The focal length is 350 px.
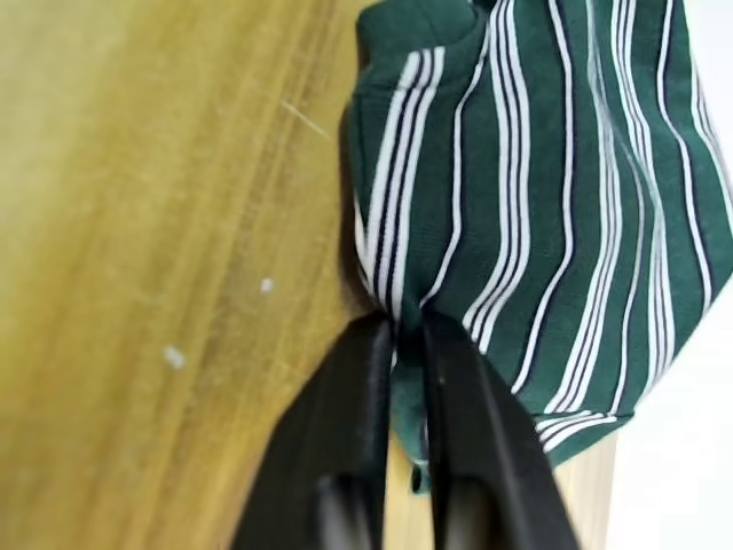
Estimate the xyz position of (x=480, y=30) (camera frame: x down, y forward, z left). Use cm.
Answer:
(-8.1, 10.7, -3.2)

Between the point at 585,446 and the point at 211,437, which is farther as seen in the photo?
the point at 585,446

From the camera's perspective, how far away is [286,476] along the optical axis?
0.052 meters

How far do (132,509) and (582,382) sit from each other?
6.00 inches

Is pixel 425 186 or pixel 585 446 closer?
pixel 425 186

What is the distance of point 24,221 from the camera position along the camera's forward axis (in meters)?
0.060

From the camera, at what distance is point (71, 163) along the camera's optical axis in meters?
0.064

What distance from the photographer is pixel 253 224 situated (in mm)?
78

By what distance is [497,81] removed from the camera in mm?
113

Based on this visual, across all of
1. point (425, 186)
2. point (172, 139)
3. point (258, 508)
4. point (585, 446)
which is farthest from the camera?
point (585, 446)

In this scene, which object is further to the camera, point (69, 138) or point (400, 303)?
point (400, 303)

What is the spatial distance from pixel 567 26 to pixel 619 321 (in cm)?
12.0

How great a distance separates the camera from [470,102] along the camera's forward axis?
0.105 metres

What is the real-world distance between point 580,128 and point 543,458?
0.404 ft

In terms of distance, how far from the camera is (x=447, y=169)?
0.100 metres

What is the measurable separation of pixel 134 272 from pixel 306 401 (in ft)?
0.141

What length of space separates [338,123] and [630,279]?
14.2cm

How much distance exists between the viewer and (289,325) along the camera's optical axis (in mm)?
85

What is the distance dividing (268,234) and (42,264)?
0.133 feet

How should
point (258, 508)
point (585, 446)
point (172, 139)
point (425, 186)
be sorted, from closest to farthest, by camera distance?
point (258, 508) → point (172, 139) → point (425, 186) → point (585, 446)

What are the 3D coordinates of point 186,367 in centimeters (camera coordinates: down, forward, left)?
(1.5, 7.3, 4.0)

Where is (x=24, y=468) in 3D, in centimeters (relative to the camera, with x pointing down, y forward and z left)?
(3.1, 6.1, 6.2)

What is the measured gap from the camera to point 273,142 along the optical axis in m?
0.080
